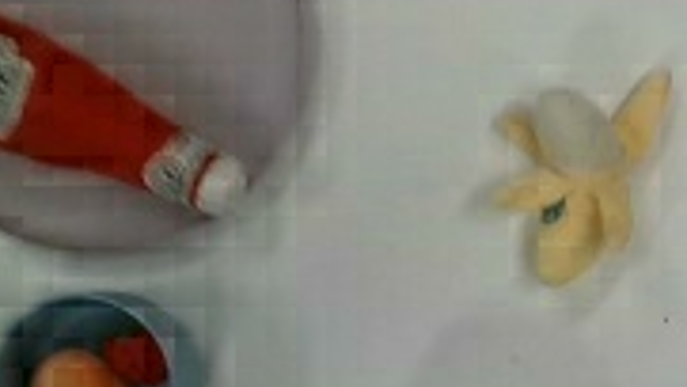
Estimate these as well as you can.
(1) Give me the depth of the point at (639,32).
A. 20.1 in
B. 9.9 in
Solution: A. 20.1 in
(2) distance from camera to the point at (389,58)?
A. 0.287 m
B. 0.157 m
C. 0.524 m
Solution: C. 0.524 m
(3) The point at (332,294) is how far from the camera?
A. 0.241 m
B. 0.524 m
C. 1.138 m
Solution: B. 0.524 m
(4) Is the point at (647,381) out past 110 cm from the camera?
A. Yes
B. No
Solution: B. No
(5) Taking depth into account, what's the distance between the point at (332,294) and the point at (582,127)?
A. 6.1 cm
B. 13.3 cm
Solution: B. 13.3 cm
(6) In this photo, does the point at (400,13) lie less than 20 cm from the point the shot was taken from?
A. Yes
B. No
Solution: B. No
